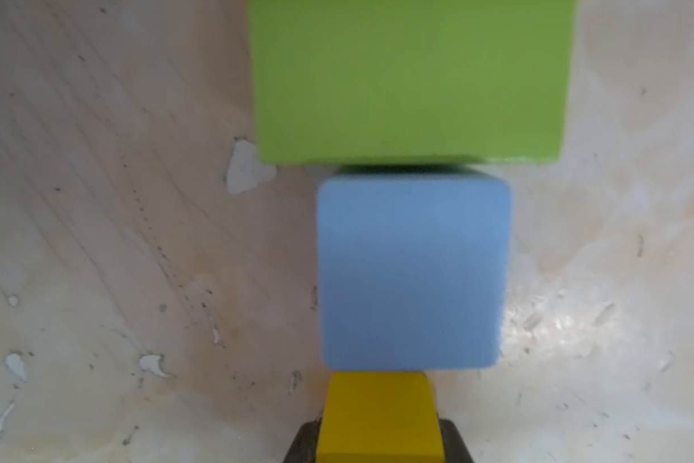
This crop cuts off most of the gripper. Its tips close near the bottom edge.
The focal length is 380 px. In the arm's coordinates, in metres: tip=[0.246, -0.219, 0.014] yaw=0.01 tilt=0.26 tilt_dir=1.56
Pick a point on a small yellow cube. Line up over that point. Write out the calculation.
Small yellow cube: pixel (378, 451)
Going straight down, the gripper lands at: (371, 444)
Offset right in the image ≈ 0.001 m
Offset up in the image ≈ 0.017 m
Image right, in the arm's axes = (cos(yaw), sin(yaw)) = (cos(0.01), sin(0.01)) = (1.000, 0.010)
Image up, in the arm's axes = (-sin(yaw), cos(yaw)) = (-0.010, 1.000)
Move = offset right × image right + offset up × image up = 0.001 × (1.000, 0.010) + 0.017 × (-0.010, 1.000) = (0.001, 0.017) m
New position = tip + move = (0.246, -0.219) + (0.001, 0.017) = (0.247, -0.202) m
Length of the move = √(0.001² + 0.017²) = 0.017 m
Already lined up (within 0.02 m)? 0.017 < 0.02, so yes
